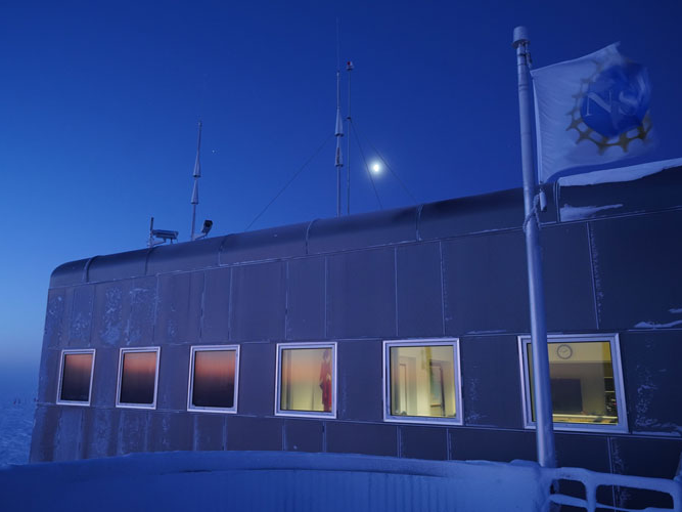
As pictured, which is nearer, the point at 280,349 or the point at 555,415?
the point at 555,415

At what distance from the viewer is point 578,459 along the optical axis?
6.61 meters

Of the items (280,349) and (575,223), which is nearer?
(575,223)

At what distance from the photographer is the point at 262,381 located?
9304mm

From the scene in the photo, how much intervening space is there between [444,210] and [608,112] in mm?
2887

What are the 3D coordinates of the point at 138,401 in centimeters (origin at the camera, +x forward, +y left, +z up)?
(1060, 418, -301)

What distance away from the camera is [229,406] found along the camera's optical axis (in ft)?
31.3

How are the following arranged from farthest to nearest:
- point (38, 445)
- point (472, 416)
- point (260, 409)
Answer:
1. point (38, 445)
2. point (260, 409)
3. point (472, 416)

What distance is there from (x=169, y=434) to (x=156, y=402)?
689mm

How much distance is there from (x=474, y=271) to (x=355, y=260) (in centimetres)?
206

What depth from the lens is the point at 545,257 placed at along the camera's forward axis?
7369mm

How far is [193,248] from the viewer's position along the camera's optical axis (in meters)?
10.9

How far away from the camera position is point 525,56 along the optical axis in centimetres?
676

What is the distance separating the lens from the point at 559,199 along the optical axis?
24.3 feet

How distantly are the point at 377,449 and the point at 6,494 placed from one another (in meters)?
5.48

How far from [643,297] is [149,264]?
918 cm

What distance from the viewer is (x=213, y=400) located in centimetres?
977

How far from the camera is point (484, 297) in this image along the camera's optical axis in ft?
25.2

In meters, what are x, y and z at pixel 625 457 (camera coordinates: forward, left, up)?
(6.41, -3.44, -2.44)

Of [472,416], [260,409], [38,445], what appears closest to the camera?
[472,416]

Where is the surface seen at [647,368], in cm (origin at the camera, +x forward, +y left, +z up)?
(649, -376, -137)

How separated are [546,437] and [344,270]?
14.0ft

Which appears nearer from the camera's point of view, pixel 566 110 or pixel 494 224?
pixel 566 110
